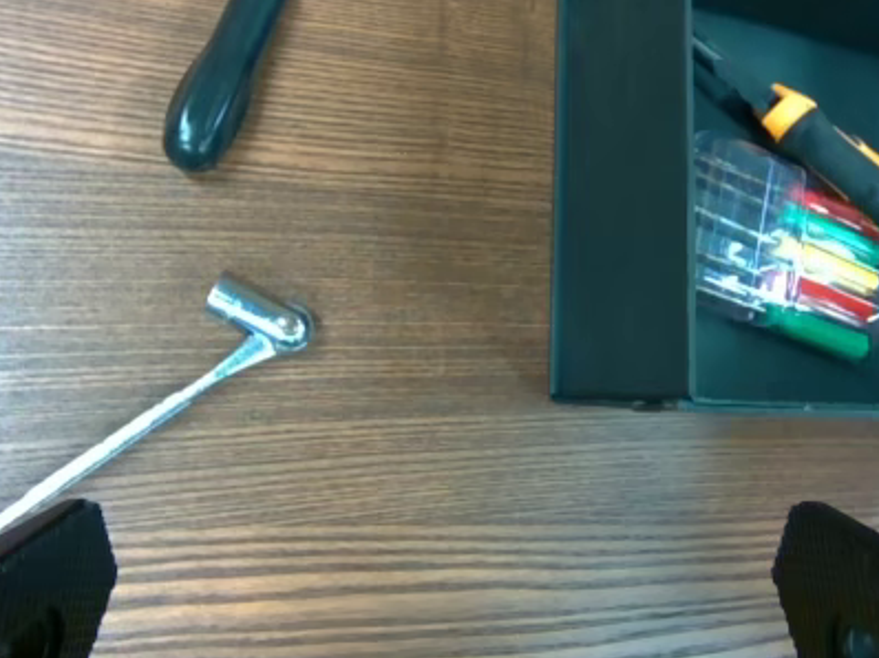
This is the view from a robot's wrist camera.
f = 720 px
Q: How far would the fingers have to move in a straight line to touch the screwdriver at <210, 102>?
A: 17.7 cm
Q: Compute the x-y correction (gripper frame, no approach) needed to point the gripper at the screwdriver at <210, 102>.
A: left by 7.6 cm and up by 2.4 cm
